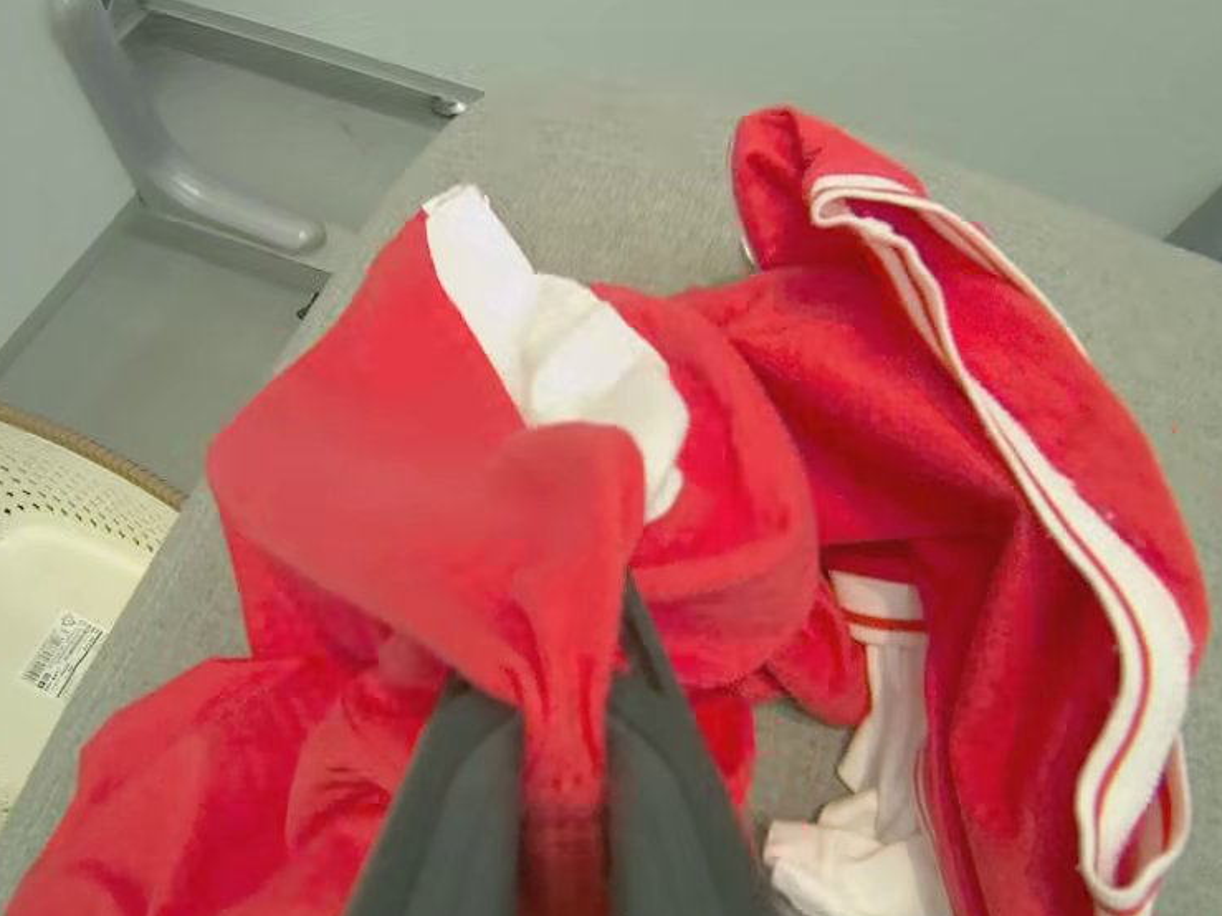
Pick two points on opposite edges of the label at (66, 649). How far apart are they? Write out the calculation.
Actual size ≈ 6.3 cm
Edges: (40, 688), (87, 619)
Apparent size = √((87 − 40)² + (688 − 619)²) = 83 px
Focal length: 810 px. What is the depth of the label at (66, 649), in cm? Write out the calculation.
Distance from the camera = focal length × actual size / apparent size = 810 × 6.3 / 83 = 61.5 cm
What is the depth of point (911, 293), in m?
0.177
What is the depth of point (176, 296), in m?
0.697
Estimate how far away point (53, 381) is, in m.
0.672
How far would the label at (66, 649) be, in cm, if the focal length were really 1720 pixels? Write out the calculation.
Distance from the camera = focal length × actual size / apparent size = 1720 × 6.3 / 83 = 130.6 cm
